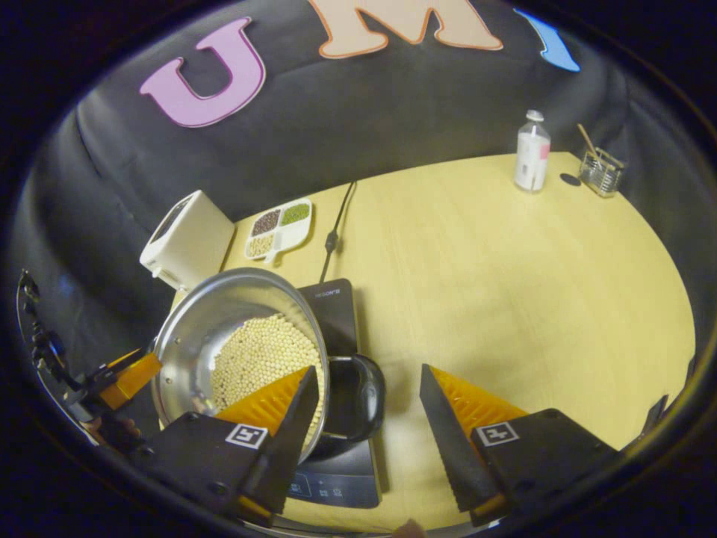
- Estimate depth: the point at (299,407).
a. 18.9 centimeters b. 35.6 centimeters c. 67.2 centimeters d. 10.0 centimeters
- d
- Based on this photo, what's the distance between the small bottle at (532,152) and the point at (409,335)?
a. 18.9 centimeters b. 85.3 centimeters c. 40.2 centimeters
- c
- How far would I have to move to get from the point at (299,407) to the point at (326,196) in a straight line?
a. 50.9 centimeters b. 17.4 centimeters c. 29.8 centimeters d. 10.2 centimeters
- a
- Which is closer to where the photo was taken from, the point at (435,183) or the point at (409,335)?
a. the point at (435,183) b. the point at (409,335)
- b
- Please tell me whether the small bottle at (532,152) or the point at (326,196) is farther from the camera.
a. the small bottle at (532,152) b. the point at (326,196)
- b
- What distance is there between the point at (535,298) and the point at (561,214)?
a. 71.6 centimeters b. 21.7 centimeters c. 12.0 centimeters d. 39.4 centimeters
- b
